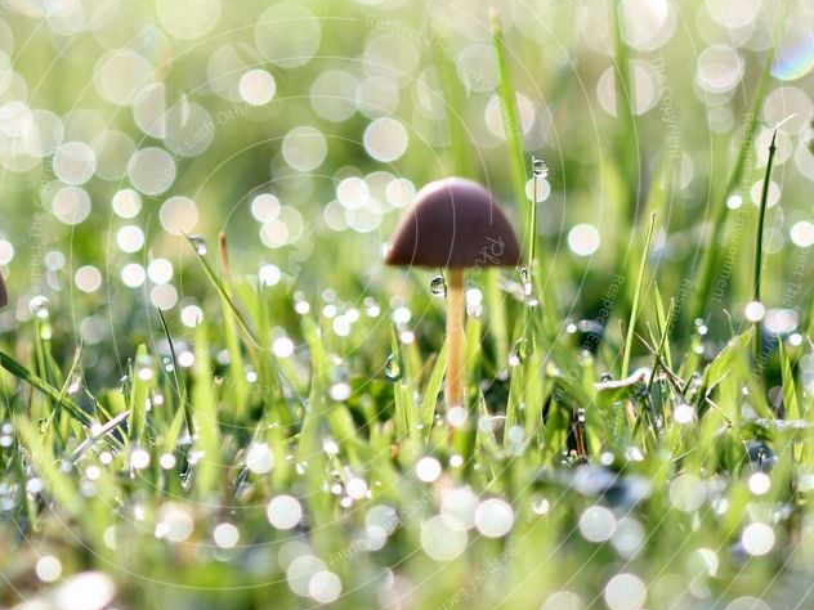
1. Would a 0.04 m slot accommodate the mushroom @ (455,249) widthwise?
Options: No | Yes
Yes
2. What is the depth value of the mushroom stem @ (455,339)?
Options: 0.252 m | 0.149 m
0.252 m
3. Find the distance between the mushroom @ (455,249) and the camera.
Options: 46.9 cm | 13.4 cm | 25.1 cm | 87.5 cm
25.1 cm
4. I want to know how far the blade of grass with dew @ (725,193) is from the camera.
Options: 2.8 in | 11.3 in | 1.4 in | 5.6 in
11.3 in
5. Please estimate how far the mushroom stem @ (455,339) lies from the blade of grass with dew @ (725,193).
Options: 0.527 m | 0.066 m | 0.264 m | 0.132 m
0.066 m
